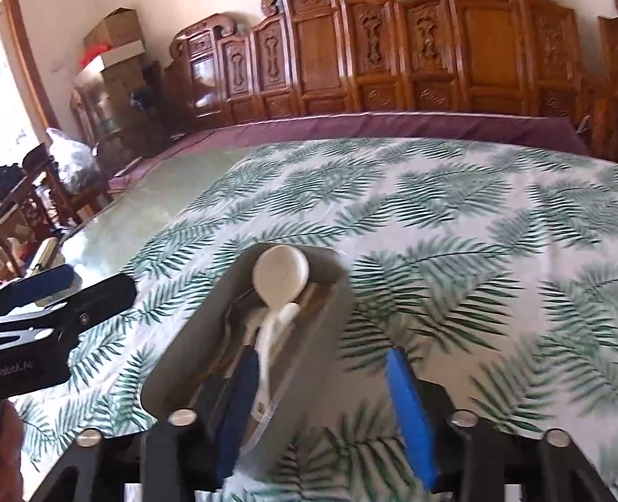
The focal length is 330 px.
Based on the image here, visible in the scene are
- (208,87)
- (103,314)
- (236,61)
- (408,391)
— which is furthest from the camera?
(208,87)

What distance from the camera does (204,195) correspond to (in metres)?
0.64

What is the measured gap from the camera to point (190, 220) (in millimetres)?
566

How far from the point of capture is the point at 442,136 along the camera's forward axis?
87.5 centimetres

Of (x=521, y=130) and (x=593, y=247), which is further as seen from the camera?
(x=521, y=130)

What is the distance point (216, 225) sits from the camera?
52.1 centimetres

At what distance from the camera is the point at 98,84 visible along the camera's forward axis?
1461 millimetres

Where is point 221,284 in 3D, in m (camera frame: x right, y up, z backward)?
(-0.087, -0.033, -0.316)

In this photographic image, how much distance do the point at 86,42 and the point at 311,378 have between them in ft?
8.24

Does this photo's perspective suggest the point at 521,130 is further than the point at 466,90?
No

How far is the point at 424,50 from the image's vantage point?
3.336 feet

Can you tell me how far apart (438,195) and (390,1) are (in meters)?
1.06

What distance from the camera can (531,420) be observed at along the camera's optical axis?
0.591ft

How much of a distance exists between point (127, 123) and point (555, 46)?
6.863ft

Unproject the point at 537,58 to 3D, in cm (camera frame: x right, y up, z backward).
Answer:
(79.4, 70.8, -80.3)

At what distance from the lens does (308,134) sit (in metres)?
1.12

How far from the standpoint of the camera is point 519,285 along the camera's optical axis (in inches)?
11.07

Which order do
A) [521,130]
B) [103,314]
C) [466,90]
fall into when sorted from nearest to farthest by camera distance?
[103,314] → [521,130] → [466,90]

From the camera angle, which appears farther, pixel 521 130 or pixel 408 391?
pixel 521 130

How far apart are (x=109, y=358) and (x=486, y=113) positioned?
1276mm

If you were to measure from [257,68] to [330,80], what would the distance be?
0.40 meters

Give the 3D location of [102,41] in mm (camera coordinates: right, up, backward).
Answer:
(-1320, 1353, -1457)

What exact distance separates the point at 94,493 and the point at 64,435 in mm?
356
